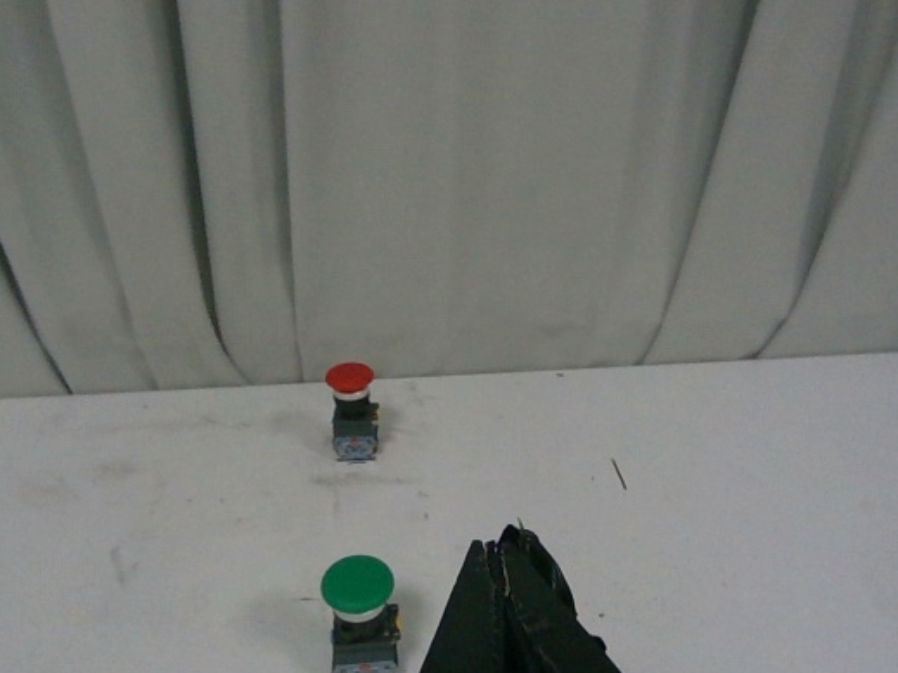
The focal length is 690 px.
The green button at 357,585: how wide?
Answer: 3.9 centimeters
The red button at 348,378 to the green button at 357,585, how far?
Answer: 22.9 centimeters
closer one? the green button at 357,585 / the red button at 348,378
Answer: The green button
